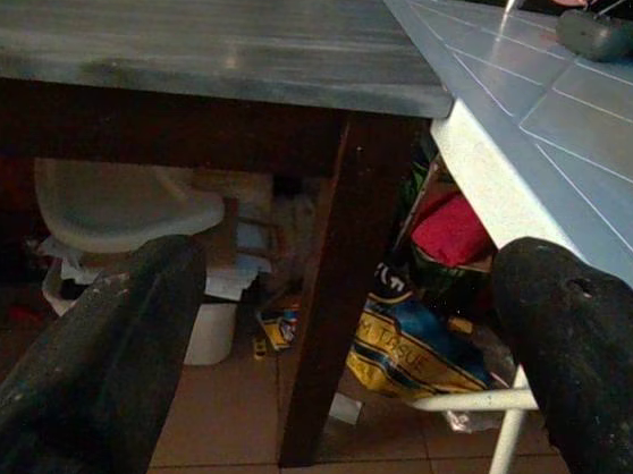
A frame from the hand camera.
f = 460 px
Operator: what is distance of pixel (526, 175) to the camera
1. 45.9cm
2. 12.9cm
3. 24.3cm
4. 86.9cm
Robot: 3.
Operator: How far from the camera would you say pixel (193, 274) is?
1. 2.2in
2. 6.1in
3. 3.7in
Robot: 3.
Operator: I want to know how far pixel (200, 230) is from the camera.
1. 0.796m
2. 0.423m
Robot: 1.
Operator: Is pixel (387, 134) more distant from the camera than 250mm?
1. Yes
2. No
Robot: 1.
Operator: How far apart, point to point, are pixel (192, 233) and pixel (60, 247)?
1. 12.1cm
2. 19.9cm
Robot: 2.
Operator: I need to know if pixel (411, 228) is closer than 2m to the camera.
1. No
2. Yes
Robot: 2.
